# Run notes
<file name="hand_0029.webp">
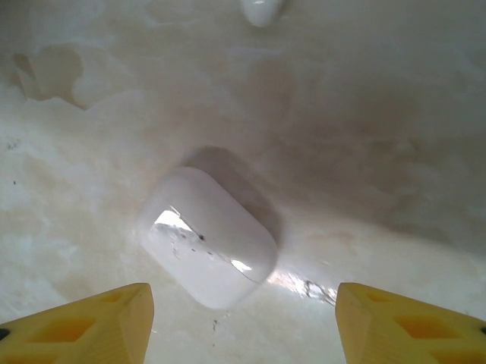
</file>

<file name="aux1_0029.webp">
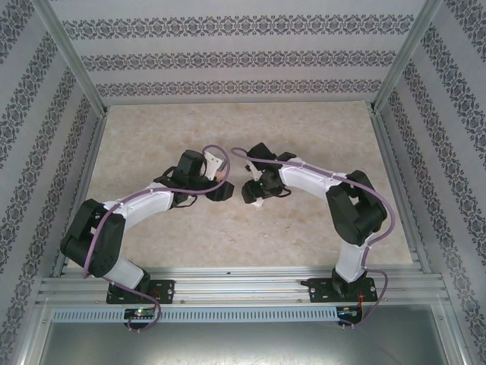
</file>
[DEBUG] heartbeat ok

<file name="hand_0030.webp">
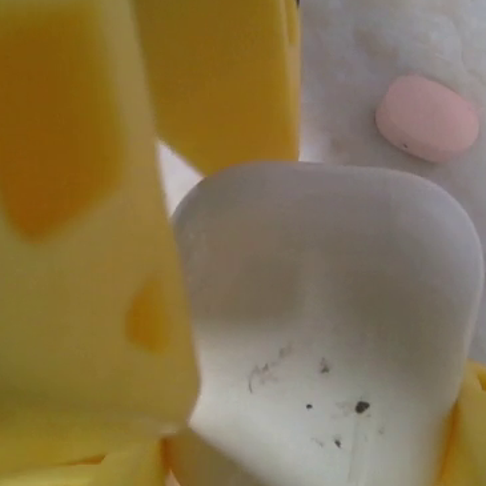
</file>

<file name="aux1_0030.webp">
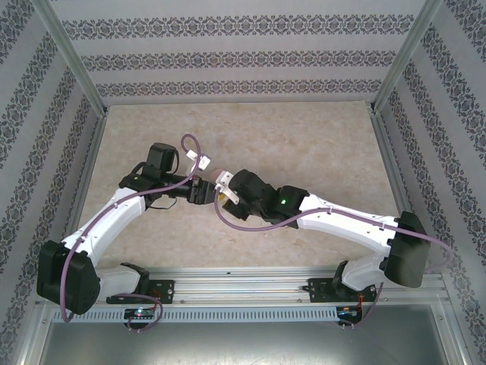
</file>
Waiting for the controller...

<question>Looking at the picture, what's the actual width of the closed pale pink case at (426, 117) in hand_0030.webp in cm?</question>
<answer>5.7 cm.</answer>
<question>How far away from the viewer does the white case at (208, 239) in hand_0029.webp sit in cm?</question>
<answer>11.5 cm.</answer>
